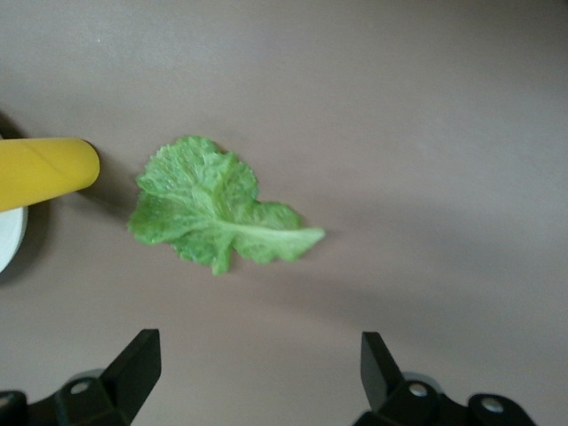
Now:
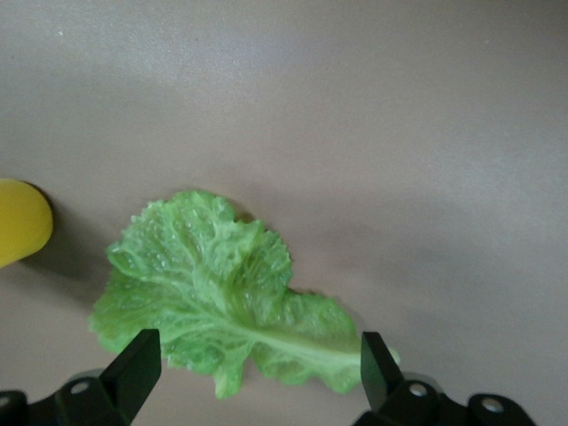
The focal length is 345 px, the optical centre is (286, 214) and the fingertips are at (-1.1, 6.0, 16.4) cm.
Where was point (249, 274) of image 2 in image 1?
[229, 191]
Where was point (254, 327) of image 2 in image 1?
[233, 222]
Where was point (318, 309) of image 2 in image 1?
[275, 210]
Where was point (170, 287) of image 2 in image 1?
[178, 201]
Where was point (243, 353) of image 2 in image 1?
[227, 240]
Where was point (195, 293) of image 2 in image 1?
[194, 202]
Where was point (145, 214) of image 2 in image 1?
[159, 154]
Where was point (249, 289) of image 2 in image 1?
[230, 201]
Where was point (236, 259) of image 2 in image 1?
[218, 177]
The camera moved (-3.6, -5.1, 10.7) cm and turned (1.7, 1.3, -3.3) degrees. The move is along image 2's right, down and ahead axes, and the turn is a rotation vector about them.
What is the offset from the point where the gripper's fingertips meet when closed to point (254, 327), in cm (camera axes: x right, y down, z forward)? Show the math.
Same point in image 1: (233, 222)
Lens distortion: small
With the camera's turn undone = (233, 222) rotated by (-1.7, -1.3, 3.3) degrees = (224, 229)
Disparity in y = 229 - 327 = -98 px
Pixels from centre = 229 - 214 = 15 px
Depth = (focal length * move down - pixels from centre * move ahead) / disparity = (345 * (-5.1) - 15 * 10.7) / (-98) = (-1759.5 - 160.5) / (-98) = -1920 / (-98) = 19.6 cm
Right of the camera = (x - centre x) * depth / focal length = (254 - 286) * 19.6 / 345 = -1.8 cm
Down from the camera = (y - centre y) * depth / focal length = (327 - 214) * 19.6 / 345 = 6.4 cm
Offset = (right, down, depth) - fingertips = (-1.8, 6.4, 19.6) - (-1.1, 6.0, 16.4) = (-0.7, 0.4, 3.2) cm
Between the fingers? no
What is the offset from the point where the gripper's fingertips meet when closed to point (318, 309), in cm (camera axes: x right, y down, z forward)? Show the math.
Same point in image 1: (275, 210)
Lens distortion: small
With the camera's turn undone = (275, 210) rotated by (-1.7, -1.3, 3.3) degrees = (267, 219)
Disparity in y = 219 - 309 = -90 px
Pixels from centre = 219 - 214 = 5 px
Depth = (focal length * move down - pixels from centre * move ahead) / disparity = (345 * (-5.1) - 5 * 10.7) / (-90) = (-1759.5 - 53.5) / (-90) = -1813 / (-90) = 20.1 cm
Right of the camera = (x - centre x) * depth / focal length = (318 - 286) * 20.1 / 345 = 1.9 cm
Down from the camera = (y - centre y) * depth / focal length = (309 - 214) * 20.1 / 345 = 5.5 cm
Offset = (right, down, depth) - fingertips = (1.9, 5.5, 20.1) - (-1.1, 6.0, 16.4) = (3.0, -0.5, 3.7) cm
Between the fingers? no
